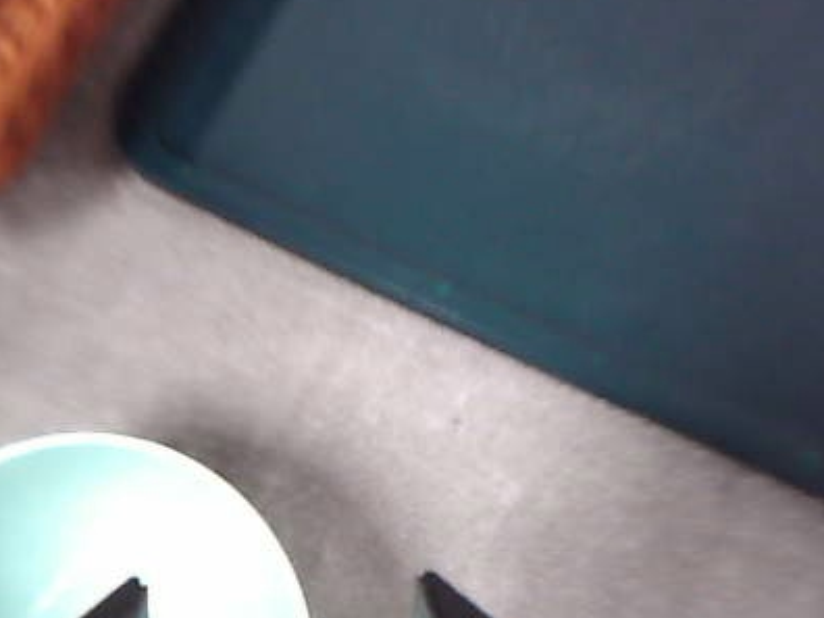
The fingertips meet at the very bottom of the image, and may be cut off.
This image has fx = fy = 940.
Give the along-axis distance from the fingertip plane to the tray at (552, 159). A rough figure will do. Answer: The tray at (552, 159): 8 inches.
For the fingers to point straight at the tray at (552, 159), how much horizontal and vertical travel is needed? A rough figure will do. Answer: Move 3 inches to the right and 1 inch up to align with the tray at (552, 159).
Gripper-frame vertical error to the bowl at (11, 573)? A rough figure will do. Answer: The up/down offset of the bowl at (11, 573) from the tool axis, in the gripper's frame, is 3 inches down.
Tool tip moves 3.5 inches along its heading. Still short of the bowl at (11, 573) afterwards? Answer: yep
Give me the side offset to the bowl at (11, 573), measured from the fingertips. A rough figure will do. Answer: That's 3 inches to the left.
